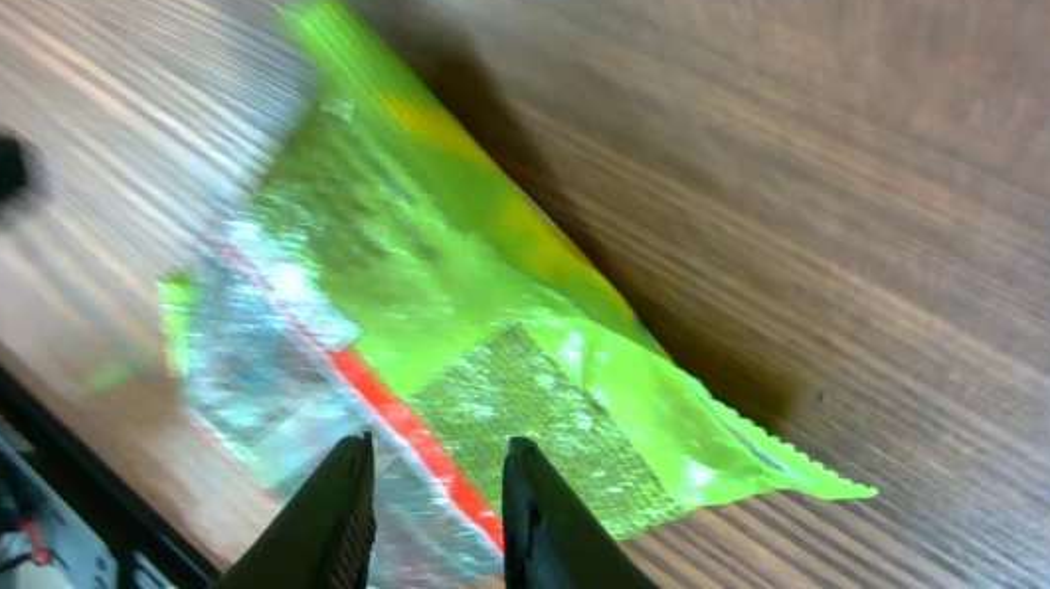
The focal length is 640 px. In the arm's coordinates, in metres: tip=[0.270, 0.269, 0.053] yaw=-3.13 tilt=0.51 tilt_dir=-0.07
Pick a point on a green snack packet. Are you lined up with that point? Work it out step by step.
Green snack packet: pixel (493, 348)
Where the gripper would land: (548, 325)
Error right in the picture ≈ -0.012 m
Error up in the picture ≈ -0.009 m
Picture right, in the arm's axes = (cos(yaw), sin(yaw)) = (cos(-3.13), sin(-3.13)) = (-1.000, -0.012)
Picture up, in the arm's axes = (-sin(yaw), cos(yaw)) = (0.012, -1.000)
Move = error right × picture right + error up × picture up = -0.012 × (-1.000, -0.012) + (-0.009) × (0.012, -1.000) = (0.012, 0.009) m
New position = tip + move = (0.270, 0.269) + (0.012, 0.009) = (0.282, 0.278) m
Length of the move = √(0.012² + 0.009²) = 0.015 m
Lined up (within 0.02 m)? 0.015 < 0.02, so yes
